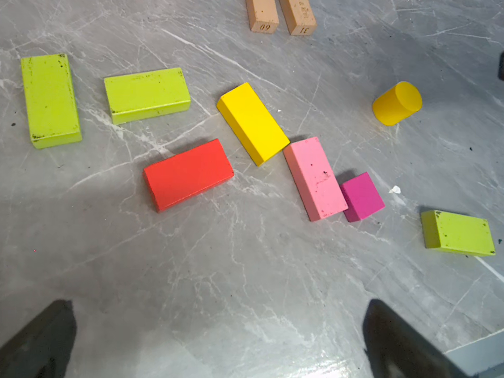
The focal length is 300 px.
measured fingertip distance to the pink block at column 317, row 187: 16.7 centimeters
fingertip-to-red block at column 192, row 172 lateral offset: 1.7 centimeters to the left
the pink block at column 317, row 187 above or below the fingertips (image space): above
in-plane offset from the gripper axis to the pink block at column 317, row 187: 8.1 centimeters to the right; 4.8 centimeters down
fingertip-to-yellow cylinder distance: 26.5 centimeters
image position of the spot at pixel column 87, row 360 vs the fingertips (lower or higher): lower
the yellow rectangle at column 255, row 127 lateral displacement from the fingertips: 3.2 centimeters to the right
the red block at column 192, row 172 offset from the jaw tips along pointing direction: 12.5 centimeters
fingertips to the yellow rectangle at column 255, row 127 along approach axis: 16.4 centimeters
